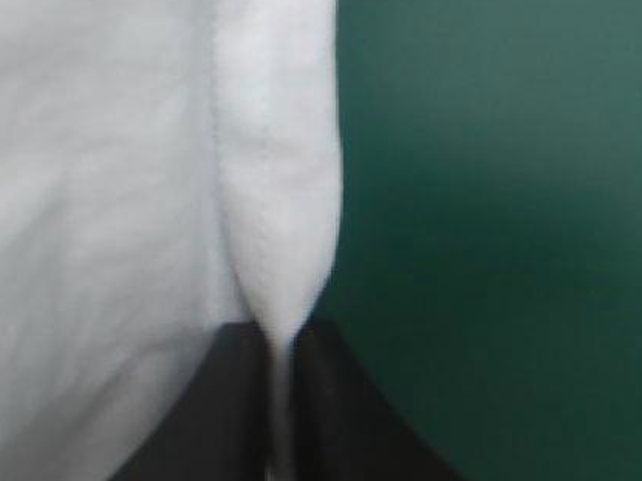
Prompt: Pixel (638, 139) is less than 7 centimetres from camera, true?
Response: no

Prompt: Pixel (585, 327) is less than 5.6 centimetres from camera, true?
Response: no

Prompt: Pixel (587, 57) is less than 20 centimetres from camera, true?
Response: yes

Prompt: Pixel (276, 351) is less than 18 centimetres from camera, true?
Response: yes

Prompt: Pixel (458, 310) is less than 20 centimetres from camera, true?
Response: yes

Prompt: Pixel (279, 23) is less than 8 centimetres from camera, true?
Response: no

